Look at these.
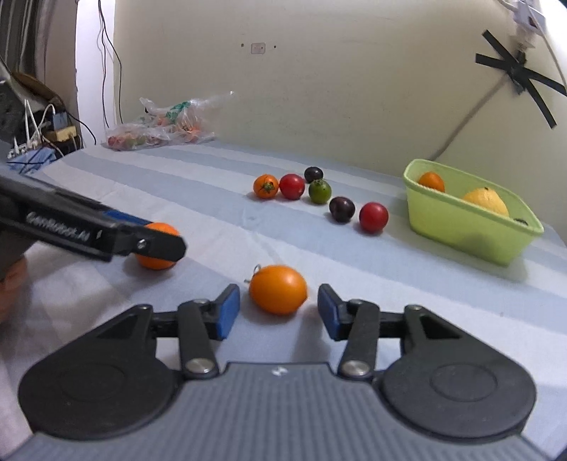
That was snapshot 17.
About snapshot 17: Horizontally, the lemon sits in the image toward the right.
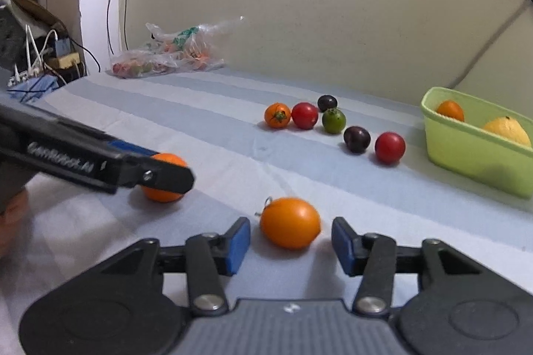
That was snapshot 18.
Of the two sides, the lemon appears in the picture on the right.
